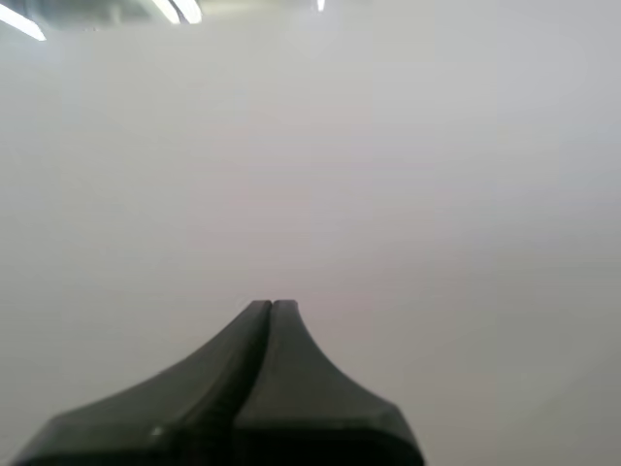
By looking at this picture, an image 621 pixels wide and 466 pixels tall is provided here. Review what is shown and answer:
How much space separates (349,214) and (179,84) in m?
0.23

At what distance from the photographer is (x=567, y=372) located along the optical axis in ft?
1.51

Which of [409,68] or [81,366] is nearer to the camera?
[409,68]

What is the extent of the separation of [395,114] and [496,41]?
130 mm

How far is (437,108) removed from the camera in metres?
0.41

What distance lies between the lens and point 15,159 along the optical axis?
0.41 meters

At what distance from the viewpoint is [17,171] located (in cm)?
41.7

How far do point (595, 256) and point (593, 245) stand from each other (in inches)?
0.57

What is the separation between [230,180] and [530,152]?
0.34 metres

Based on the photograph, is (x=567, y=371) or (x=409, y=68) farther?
(x=567, y=371)

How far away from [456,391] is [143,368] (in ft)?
1.27

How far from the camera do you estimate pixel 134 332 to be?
449 millimetres

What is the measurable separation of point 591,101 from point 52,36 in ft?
1.90

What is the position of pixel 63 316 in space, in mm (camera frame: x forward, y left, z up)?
(441, 300, -101)

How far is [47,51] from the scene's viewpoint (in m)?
0.40

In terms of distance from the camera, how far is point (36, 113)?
1.342 ft

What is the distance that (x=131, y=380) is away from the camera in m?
0.45

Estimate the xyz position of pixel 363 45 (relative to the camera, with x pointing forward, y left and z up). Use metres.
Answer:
(0.399, -0.049, 0.198)

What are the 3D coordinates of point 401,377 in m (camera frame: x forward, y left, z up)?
(0.461, -0.102, -0.178)

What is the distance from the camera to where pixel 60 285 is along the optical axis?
1.429 feet
